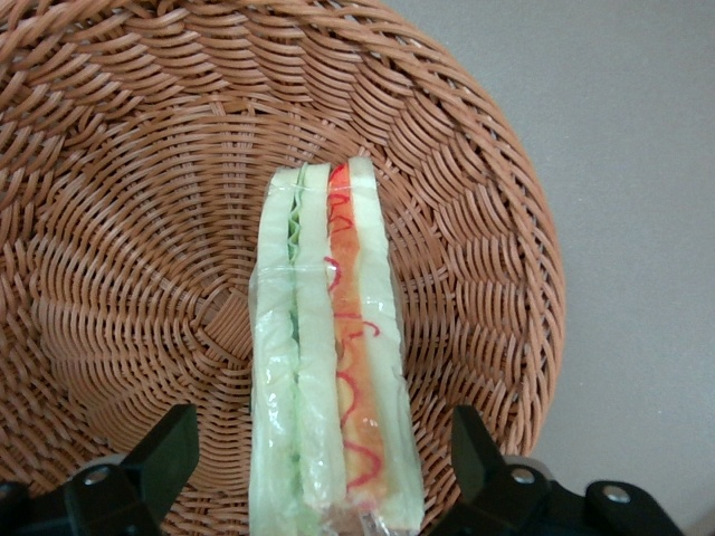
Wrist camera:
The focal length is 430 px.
**Question:** Which sits closer to the camera, the spot at pixel (244, 419) or the wrapped triangular white-bread sandwich at (330, 359), in this frame?
**Answer:** wrapped triangular white-bread sandwich at (330, 359)

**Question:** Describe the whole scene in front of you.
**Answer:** A round brown woven basket sits on a plain grey surface and fills most of the view. Inside it is a sandwich in clear plastic wrap, with pale bread, a green frilly layer and an orange filling with red squiggles. The black jaws of my gripper show at the bottom, one on each side of the sandwich.

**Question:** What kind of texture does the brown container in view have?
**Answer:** It has a woven, wicker-like texture with strands running in rings around its center.

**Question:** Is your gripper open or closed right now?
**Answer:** My gripper is open, with its two black jaws spread apart.

**Question:** Any idea how far the wrapped triangular white-bread sandwich at (330, 359) is from the spot at pixel (527, 97), in centimeters? Digits only.
**Answer:** 16.3

